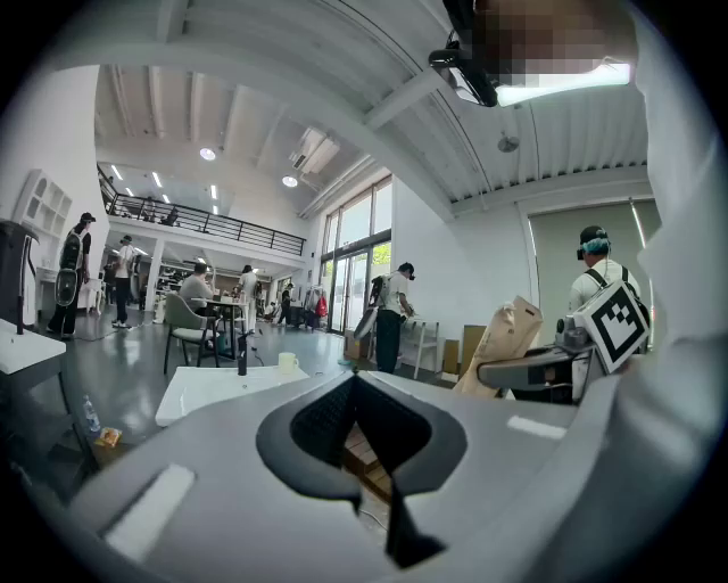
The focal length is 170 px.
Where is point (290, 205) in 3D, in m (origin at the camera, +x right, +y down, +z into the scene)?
(-3.102, -3.698, 6.933)

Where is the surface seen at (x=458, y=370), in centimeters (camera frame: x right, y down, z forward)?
(150.3, 125.8, 224.8)

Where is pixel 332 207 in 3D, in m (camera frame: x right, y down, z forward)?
(-1.062, -3.126, 6.264)

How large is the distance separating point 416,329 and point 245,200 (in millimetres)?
7592

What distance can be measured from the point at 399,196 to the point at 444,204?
1558mm

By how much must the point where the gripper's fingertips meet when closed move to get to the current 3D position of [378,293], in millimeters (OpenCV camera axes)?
(224, 12, 2065)

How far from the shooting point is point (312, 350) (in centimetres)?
318.0

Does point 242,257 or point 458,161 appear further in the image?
point 242,257

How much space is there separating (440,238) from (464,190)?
2.919 feet

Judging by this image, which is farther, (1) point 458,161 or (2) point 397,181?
(2) point 397,181

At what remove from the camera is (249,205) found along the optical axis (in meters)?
5.84

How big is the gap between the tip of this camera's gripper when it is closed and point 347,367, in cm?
261.6

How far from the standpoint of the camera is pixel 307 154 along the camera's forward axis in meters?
4.11

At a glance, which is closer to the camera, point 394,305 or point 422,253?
point 394,305

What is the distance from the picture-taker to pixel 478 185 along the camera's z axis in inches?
80.37

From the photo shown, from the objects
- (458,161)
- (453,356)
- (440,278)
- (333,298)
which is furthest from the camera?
(333,298)

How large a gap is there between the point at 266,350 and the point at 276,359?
1.668 feet

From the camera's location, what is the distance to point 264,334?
4.01 meters

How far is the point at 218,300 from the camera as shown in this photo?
184.0 centimetres

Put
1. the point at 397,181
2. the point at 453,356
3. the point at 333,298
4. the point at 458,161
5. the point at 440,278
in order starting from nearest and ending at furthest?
the point at 458,161 < the point at 453,356 < the point at 440,278 < the point at 397,181 < the point at 333,298

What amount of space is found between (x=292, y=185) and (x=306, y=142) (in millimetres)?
1765

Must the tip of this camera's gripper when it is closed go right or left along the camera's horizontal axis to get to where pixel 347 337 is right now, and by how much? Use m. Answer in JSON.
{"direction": "left", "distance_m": 0.239}

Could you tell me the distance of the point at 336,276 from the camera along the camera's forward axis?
5.70 metres

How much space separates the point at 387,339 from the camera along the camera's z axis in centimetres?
204.0

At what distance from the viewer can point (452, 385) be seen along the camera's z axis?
2055 mm

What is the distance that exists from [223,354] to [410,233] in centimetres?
375.8

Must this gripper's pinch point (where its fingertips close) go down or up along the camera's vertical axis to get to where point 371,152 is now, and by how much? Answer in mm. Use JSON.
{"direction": "up", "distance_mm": 1445}
